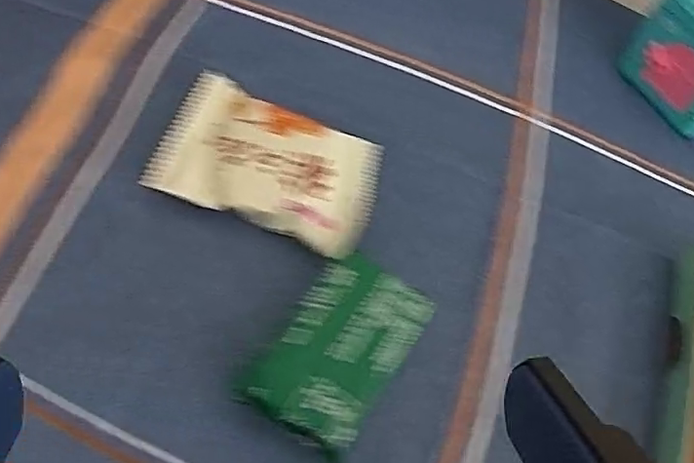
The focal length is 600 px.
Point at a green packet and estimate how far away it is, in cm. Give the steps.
Location: (324, 371)
Edges: (292, 321), (388, 381)
Size in the image = √((388 − 292)² + (381 − 321)²) = 113 px
Actual size ≈ 4.2 cm
Distance from the camera = focal length × actual size ÷ size in the image = 600 × 4.2 ÷ 113 = 22.3 cm
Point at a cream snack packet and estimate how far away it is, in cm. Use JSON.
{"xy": [291, 173], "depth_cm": 25.6}
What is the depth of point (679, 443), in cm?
19.6
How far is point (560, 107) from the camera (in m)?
0.312
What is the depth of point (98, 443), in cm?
21.1
